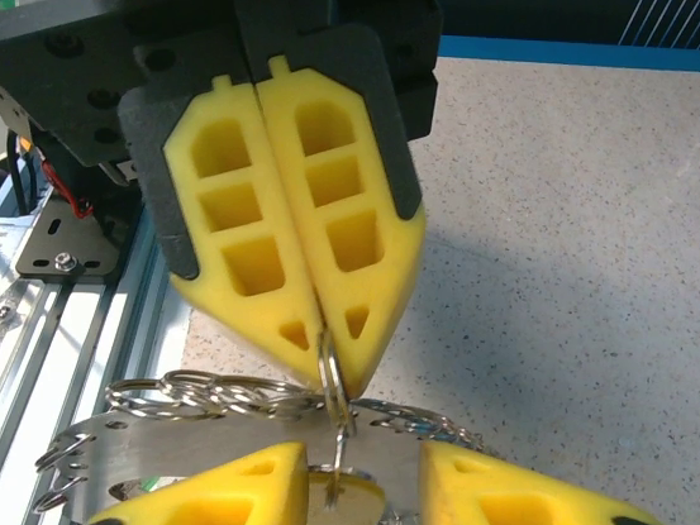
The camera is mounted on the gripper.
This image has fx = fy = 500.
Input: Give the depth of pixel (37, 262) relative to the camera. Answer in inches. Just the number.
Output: 14
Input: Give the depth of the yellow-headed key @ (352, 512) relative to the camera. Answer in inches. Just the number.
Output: 5
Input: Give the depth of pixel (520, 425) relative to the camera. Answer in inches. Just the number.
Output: 12
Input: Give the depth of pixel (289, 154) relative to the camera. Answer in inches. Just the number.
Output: 4
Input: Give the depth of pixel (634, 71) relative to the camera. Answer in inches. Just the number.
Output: 24
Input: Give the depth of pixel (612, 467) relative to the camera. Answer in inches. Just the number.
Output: 11
